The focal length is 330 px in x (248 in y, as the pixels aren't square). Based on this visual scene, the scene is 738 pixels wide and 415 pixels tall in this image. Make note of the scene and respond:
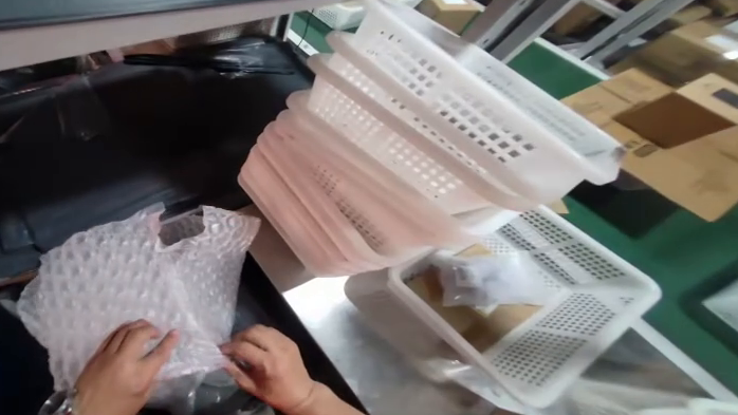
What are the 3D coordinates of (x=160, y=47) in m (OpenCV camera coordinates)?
(-0.571, -0.620, 0.809)

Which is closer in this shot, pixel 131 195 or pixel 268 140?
pixel 268 140

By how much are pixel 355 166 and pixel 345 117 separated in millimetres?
76

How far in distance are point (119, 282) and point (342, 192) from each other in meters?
0.368

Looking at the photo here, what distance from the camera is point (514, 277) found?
0.858 metres

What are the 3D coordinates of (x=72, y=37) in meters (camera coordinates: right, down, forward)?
(-0.201, -0.164, 0.176)

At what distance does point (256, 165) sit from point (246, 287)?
40.2 centimetres

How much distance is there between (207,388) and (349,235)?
657 mm

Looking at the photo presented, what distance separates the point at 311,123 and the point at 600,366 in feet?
3.082

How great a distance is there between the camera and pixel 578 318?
0.859 metres

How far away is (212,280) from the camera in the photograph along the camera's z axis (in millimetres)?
538

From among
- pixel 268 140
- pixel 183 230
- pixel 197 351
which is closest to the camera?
pixel 197 351

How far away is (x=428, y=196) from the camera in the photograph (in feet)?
1.289

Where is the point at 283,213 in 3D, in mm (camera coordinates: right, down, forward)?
(-130, 15, 530)

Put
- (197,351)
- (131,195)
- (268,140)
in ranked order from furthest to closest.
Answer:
1. (131,195)
2. (268,140)
3. (197,351)

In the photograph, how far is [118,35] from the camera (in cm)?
19.7

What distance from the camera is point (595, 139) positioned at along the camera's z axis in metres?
0.656

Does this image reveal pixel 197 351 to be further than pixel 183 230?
No

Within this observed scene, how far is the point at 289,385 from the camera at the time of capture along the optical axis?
1.308 feet

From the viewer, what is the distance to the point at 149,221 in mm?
464

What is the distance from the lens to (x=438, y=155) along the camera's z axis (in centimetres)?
35.3

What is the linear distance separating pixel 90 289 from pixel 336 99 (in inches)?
19.63

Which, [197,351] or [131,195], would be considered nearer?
[197,351]
